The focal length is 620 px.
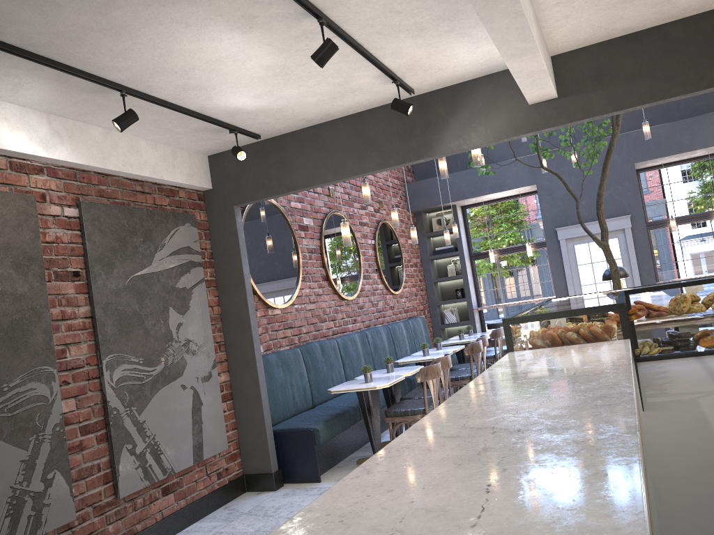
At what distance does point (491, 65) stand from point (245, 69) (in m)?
1.76

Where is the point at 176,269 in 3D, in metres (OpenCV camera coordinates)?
(-1.46, -0.03, 5.01)

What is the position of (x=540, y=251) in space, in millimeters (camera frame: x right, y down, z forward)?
(3229, -393, 10908)

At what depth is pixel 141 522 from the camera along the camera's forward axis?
431 centimetres

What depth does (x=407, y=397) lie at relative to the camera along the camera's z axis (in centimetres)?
600

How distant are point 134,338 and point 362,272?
4594mm

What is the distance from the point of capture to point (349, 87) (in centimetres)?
439

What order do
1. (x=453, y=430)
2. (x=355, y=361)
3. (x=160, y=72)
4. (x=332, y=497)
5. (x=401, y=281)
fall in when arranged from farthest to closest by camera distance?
(x=401, y=281) > (x=355, y=361) > (x=160, y=72) > (x=453, y=430) > (x=332, y=497)

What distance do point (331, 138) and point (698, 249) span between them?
753 cm

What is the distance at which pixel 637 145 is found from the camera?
9586 millimetres

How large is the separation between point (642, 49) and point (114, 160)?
3758mm

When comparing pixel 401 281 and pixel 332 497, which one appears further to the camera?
pixel 401 281

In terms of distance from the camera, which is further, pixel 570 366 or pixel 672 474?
pixel 570 366

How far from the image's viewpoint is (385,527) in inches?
32.9

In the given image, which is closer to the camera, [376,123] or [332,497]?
[332,497]

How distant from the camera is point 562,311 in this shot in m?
2.66

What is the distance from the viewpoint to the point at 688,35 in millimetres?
4047

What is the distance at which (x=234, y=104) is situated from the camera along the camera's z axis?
4366 millimetres

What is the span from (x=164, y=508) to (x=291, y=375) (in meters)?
1.89

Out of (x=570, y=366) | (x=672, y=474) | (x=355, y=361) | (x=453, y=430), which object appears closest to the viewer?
(x=453, y=430)

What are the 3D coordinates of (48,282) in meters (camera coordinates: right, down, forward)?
(-1.96, 0.06, 3.93)

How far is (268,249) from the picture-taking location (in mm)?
6406

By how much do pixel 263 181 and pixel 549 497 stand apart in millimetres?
4733
